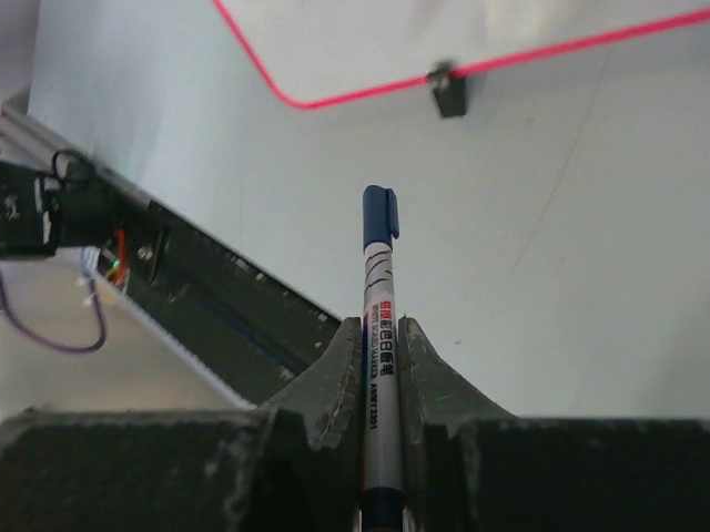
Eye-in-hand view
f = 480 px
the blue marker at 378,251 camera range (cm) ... 17.1
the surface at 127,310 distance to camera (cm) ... 55.8
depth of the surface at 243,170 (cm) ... 43.2
